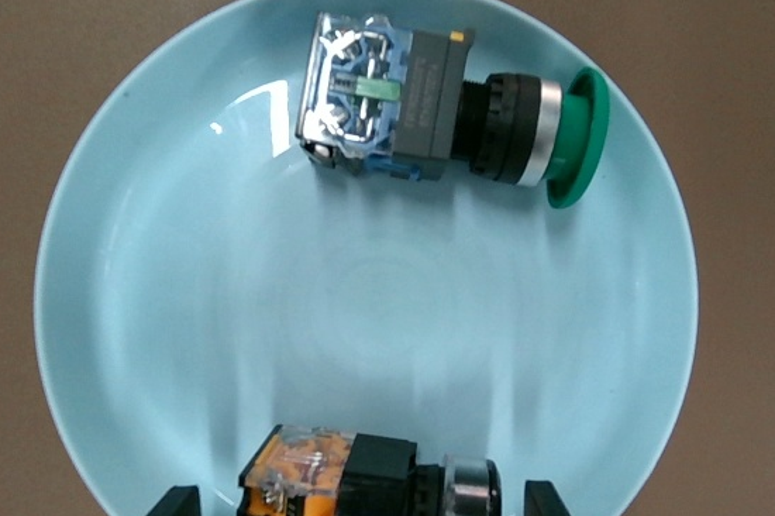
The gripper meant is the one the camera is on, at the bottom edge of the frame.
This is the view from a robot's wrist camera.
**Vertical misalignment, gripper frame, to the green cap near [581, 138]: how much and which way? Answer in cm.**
10.3 centimetres up.

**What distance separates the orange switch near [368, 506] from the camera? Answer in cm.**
14.0 centimetres.

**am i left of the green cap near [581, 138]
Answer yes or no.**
Yes.

